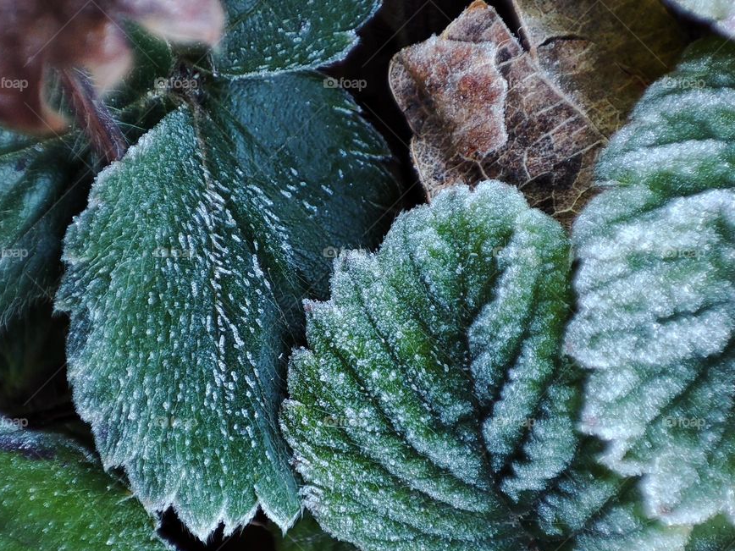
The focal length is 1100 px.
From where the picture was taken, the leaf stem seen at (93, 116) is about 0.12 m away.
